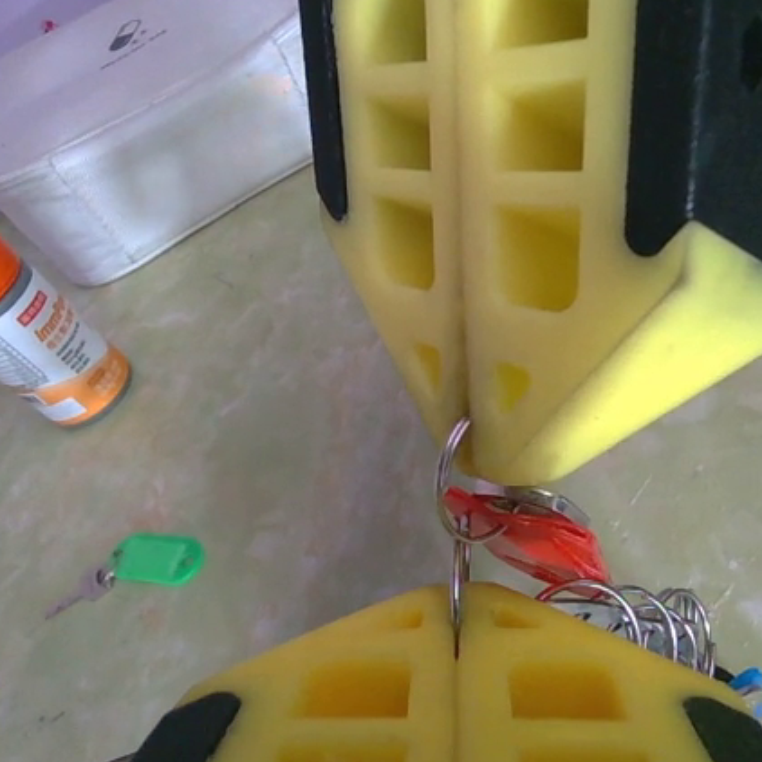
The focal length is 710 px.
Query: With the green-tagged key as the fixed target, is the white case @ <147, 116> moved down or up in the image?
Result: down
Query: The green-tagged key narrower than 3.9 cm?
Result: yes
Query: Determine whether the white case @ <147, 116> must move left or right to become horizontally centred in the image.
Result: right
